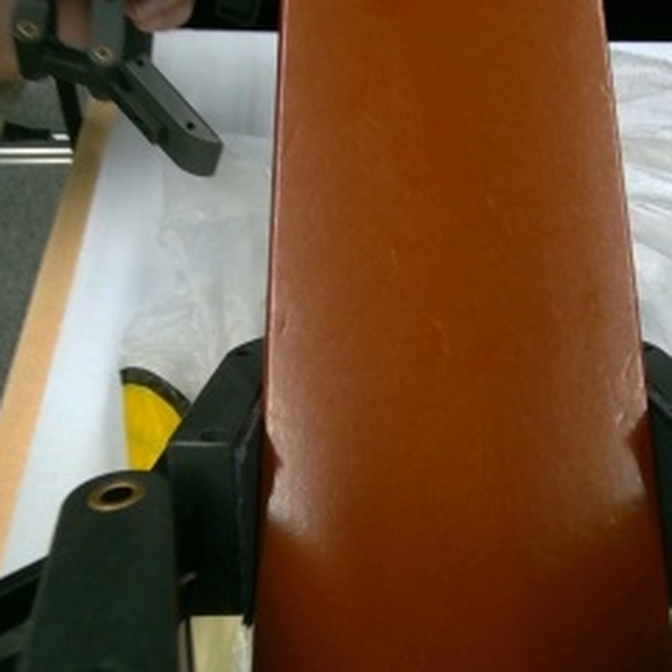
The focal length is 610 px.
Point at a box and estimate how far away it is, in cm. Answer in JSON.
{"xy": [446, 337], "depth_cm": 7.4}
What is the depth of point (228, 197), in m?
0.253
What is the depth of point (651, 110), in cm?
19.3
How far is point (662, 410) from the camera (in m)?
0.073
